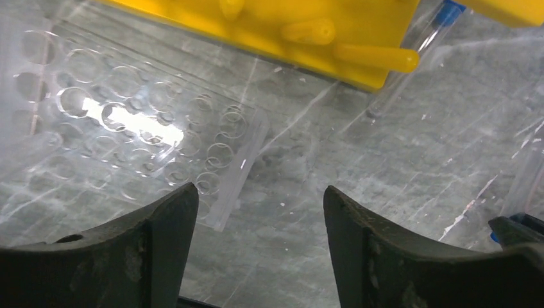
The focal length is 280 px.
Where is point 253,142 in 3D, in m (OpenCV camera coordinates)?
(-0.012, -0.009, 0.189)

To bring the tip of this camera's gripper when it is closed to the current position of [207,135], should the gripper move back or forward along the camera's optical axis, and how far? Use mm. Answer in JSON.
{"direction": "forward", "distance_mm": 34}

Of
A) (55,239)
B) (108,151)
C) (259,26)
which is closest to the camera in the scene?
(259,26)

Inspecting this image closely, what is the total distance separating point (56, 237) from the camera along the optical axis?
0.200m

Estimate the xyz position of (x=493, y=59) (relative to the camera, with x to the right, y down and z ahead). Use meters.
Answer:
(0.152, -0.066, 0.188)

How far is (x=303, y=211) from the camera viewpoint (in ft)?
0.711

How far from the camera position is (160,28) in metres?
0.156

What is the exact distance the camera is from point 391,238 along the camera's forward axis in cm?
7.7

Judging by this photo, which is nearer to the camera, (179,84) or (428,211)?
(179,84)

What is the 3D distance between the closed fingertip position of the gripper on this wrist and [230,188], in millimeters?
57

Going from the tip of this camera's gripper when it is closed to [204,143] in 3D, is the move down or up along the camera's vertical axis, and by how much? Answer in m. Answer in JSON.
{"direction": "up", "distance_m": 0.026}

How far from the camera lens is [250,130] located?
0.186 m

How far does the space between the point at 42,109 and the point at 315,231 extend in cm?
20.6

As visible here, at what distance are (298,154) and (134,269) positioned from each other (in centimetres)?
13.5

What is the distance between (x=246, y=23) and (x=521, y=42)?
0.186m

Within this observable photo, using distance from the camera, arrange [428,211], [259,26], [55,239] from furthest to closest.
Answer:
[428,211]
[55,239]
[259,26]

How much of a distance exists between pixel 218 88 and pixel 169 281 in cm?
11.2

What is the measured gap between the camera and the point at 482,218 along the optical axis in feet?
0.797

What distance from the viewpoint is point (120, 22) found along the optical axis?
153 mm

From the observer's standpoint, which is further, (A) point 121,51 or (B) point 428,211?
(B) point 428,211

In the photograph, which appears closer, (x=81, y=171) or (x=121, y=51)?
(x=121, y=51)

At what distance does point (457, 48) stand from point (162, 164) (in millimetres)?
212

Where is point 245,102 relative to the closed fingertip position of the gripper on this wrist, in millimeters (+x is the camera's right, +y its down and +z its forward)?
(-11, -52, 29)

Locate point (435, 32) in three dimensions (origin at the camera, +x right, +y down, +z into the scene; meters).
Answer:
(0.106, -0.079, 0.176)

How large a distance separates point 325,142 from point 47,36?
0.177m

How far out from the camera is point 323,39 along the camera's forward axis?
155 mm

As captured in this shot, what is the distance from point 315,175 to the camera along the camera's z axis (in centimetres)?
20.5
